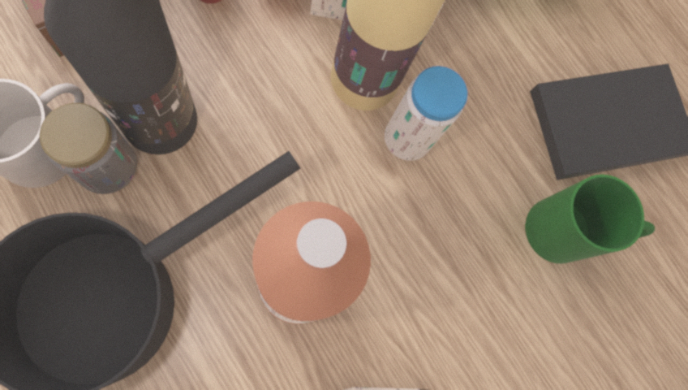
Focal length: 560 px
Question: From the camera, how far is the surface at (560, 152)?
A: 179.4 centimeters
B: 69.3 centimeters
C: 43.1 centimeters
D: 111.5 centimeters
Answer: B

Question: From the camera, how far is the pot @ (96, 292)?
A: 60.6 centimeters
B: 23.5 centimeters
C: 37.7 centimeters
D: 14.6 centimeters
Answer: A

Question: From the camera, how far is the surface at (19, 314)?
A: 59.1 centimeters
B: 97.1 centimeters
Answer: A

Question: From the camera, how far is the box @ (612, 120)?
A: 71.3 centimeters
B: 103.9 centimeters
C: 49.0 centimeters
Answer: A

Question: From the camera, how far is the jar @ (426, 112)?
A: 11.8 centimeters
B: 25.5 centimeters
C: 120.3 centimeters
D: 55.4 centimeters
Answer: D

